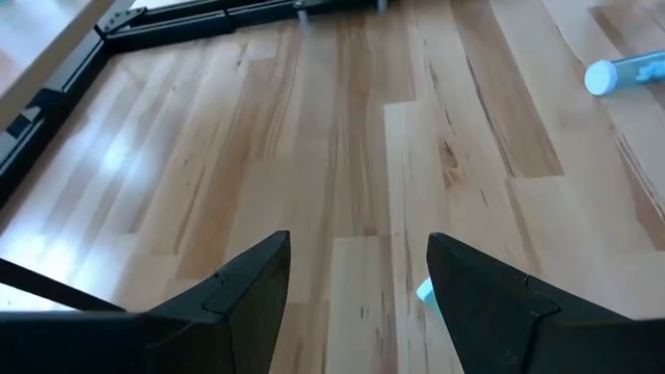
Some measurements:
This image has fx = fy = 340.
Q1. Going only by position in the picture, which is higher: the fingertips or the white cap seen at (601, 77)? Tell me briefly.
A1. In the picture, the white cap seen at (601, 77) appears higher than the fingertips.

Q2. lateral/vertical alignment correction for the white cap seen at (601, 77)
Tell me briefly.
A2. 21.0cm right and 4.9cm up in the end effector's frame.

